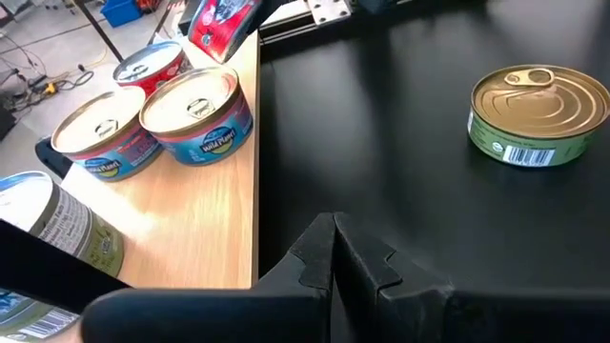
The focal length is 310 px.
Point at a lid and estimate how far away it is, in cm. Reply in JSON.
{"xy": [102, 117], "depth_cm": 26.0}
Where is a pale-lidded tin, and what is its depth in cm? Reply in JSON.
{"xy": [195, 115], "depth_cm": 22.4}
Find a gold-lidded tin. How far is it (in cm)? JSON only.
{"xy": [538, 104], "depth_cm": 21.6}
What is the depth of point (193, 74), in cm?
26.5
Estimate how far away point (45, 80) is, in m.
3.040
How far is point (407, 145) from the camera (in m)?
0.269
